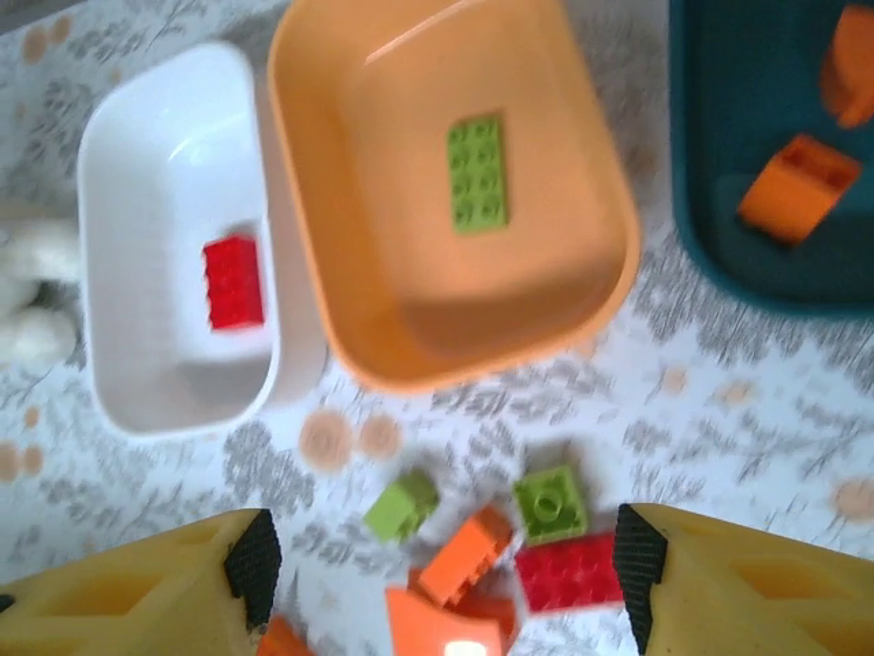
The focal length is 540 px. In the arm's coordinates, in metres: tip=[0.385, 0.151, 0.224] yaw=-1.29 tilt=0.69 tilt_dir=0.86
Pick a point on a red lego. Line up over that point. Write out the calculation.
Red lego: at (232, 283)
Spot straight below the gripper: (605, 435)
Error right in the picture: about -0.237 m
Error up in the picture: about 0.101 m
Picture right, in the arm's axes = (cos(yaw), sin(yaw)) = (cos(-1.29), sin(-1.29)) = (0.277, -0.961)
Picture up, in the arm's axes = (-sin(yaw), cos(yaw)) = (0.961, 0.277)
Move = error right * picture right + error up * picture up = -0.237 * (0.277, -0.961) + 0.101 * (0.961, 0.277) = (0.031, 0.256) m
New position = tip + move = (0.385, 0.151) + (0.031, 0.256) = (0.416, 0.407) m
Length of the move = sqrt(0.031^2 + 0.256^2) = 0.258 m
Already lined up (within 0.02 m)? 0.258 >= 0.02, so no
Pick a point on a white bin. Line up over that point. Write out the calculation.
White bin: at (150, 205)
Spot straight below the gripper: (605, 435)
Error right in the picture: about -0.323 m
Error up in the picture: about 0.170 m
Picture right, in the arm's axes = (cos(yaw), sin(yaw)) = (cos(-1.29), sin(-1.29)) = (0.277, -0.961)
Picture up, in the arm's axes = (-sin(yaw), cos(yaw)) = (0.961, 0.277)
Move = error right * picture right + error up * picture up = -0.323 * (0.277, -0.961) + 0.170 * (0.961, 0.277) = (0.074, 0.357) m
New position = tip + move = (0.385, 0.151) + (0.074, 0.357) = (0.459, 0.508) m
Length of the move = sqrt(0.074^2 + 0.357^2) = 0.365 m
Already lined up (within 0.02 m)? 0.365 >= 0.02, so no
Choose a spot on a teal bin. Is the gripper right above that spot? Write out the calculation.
Teal bin: at (724, 82)
Spot straight below the gripper: (605, 435)
Error right in the picture: about 0.069 m
Error up in the picture: about 0.179 m
Picture right, in the arm's axes = (cos(yaw), sin(yaw)) = (cos(-1.29), sin(-1.29)) = (0.277, -0.961)
Picture up, in the arm's axes = (-sin(yaw), cos(yaw)) = (0.961, 0.277)
Move = error right * picture right + error up * picture up = 0.069 * (0.277, -0.961) + 0.179 * (0.961, 0.277) = (0.191, -0.017) m
New position = tip + move = (0.385, 0.151) + (0.191, -0.017) = (0.576, 0.134) m
Length of the move = sqrt(0.191^2 + (-0.017)^2) = 0.192 m
Lined up (within 0.02 m)? 0.192 >= 0.02, so no
